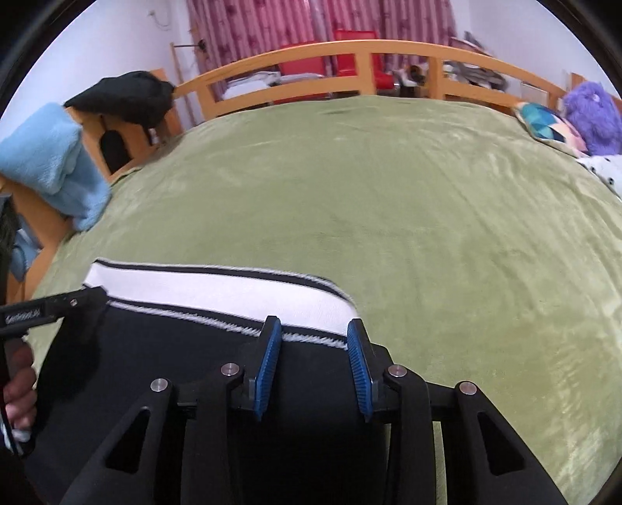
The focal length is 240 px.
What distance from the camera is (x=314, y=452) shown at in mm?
74

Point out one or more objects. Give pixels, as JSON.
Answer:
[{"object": "light blue blanket", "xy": [54, 155]}, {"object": "purple plush toy", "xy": [591, 113]}]

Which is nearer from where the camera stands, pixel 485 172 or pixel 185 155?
pixel 485 172

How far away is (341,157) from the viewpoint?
0.37 meters

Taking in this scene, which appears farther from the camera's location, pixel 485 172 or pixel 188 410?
pixel 485 172

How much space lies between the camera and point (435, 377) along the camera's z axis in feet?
0.42

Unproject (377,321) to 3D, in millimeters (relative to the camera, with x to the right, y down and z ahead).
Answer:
(44, 41, 166)

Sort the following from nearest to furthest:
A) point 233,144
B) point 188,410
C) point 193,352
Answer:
point 188,410
point 193,352
point 233,144

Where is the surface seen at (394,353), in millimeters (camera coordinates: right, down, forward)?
(53, 59, 147)

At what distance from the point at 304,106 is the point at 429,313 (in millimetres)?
788

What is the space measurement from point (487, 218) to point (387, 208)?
0.12m

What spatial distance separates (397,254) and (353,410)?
0.15 metres

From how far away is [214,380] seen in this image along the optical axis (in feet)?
0.23

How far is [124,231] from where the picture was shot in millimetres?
347

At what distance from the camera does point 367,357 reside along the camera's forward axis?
8.6 centimetres

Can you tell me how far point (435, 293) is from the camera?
17.3cm

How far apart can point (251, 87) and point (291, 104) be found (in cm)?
103.8

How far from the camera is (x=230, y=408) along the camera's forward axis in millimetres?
61
